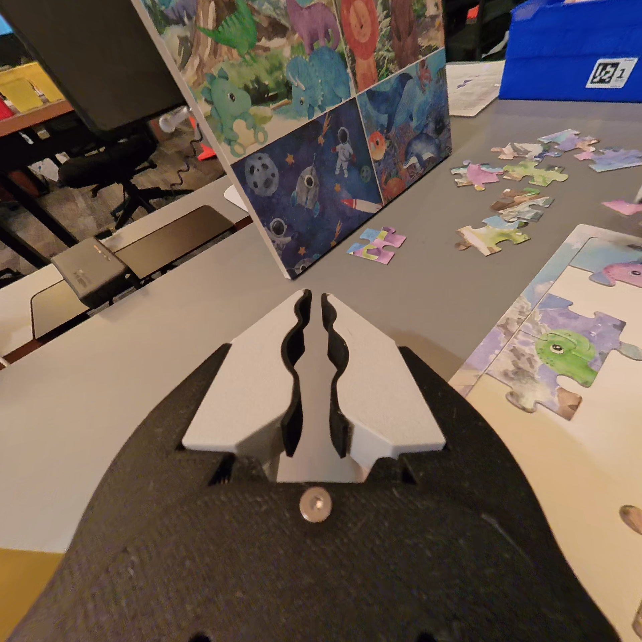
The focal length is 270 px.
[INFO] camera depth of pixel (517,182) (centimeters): 30
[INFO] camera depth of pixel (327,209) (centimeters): 27
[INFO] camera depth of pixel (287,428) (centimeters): 7
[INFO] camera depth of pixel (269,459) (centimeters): 7
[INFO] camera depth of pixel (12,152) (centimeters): 103
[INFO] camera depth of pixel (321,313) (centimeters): 13
